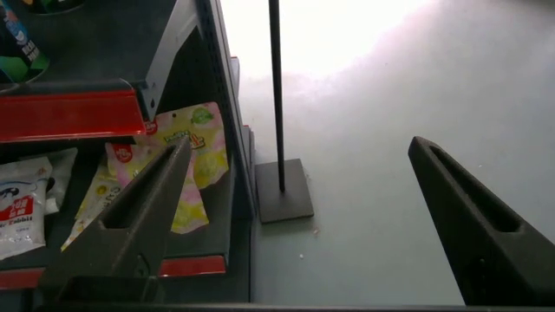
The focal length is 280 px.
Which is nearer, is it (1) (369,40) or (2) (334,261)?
(2) (334,261)

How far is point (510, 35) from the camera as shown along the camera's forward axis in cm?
192.9

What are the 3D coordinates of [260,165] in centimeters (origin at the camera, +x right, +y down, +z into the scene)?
(-7.4, 3.6, 128.0)

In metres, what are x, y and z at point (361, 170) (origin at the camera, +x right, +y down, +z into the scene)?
(0.390, 0.062, 1.323)

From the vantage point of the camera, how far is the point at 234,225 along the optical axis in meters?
1.026

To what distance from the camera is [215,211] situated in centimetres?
63.4

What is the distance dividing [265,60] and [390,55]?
81.0 cm

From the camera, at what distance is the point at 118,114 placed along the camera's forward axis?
0.246 metres

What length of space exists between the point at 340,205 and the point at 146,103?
1.075 meters

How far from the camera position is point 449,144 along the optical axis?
1410mm

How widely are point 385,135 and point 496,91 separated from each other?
777 millimetres

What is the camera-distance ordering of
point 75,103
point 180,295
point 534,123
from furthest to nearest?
point 534,123 > point 180,295 > point 75,103

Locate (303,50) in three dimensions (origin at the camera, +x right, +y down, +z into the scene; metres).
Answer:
(0.169, -0.694, 1.852)

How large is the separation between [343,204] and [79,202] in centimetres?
94.2

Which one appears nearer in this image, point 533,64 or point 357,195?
point 357,195

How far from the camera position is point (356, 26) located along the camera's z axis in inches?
79.06

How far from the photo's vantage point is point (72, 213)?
638 mm

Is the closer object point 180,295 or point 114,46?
point 114,46

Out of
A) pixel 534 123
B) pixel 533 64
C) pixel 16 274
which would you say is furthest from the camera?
pixel 533 64

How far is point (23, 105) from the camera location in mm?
240

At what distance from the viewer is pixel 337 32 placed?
1.966m

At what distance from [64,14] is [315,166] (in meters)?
1.109

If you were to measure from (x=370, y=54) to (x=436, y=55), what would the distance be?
0.427 meters
